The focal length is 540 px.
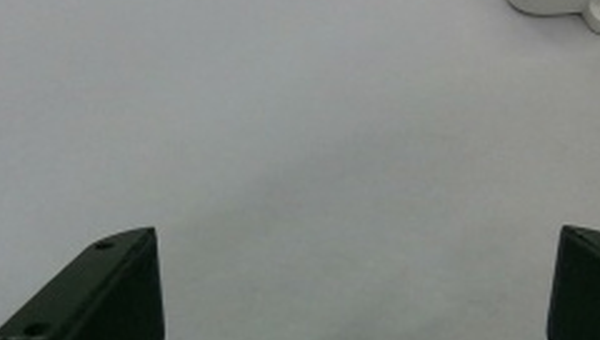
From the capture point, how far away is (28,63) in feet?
0.683

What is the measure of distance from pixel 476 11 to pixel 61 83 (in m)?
0.151

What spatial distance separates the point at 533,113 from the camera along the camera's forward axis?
16.9 cm

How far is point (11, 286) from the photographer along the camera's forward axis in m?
0.154

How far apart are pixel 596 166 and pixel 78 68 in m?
0.177

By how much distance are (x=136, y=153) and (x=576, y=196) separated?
13.4cm

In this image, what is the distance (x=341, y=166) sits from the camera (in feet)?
0.545

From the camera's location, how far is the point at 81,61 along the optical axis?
206 millimetres

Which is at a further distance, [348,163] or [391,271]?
[348,163]

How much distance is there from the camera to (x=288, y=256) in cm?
15.0

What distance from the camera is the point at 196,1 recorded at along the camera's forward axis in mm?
219

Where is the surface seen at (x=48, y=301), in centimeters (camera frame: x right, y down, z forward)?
(-3.3, 1.7, 7.1)

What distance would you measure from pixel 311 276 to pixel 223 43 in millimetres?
99

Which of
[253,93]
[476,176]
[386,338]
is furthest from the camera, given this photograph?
[253,93]

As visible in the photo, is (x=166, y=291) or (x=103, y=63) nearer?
(x=166, y=291)

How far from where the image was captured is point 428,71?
18.4 centimetres

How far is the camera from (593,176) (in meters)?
0.153

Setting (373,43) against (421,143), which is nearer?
(421,143)

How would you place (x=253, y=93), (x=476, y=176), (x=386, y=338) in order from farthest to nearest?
1. (x=253, y=93)
2. (x=476, y=176)
3. (x=386, y=338)

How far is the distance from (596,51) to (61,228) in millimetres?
180

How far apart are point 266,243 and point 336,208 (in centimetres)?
2.3

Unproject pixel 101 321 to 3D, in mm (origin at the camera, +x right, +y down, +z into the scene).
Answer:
(-27, 20, 72)

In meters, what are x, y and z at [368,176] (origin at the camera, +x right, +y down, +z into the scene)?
(0.021, 0.002, 0.163)
